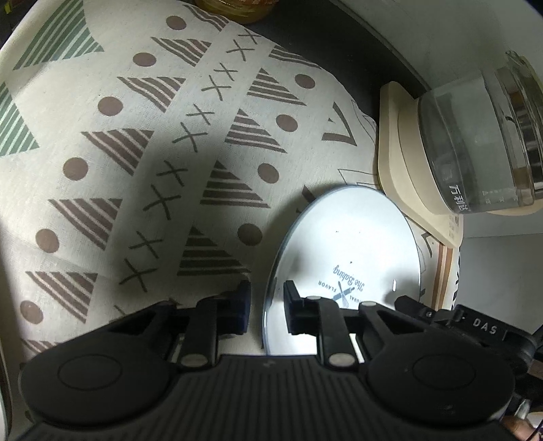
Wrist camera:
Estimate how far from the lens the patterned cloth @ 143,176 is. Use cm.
13.6 centimeters
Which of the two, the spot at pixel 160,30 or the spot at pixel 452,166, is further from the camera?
the spot at pixel 452,166
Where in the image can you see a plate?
353,244
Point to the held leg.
can't see any held leg
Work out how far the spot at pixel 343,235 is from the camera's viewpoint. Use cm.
20.2 centimeters
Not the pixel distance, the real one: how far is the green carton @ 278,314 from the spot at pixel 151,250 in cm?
not in the image
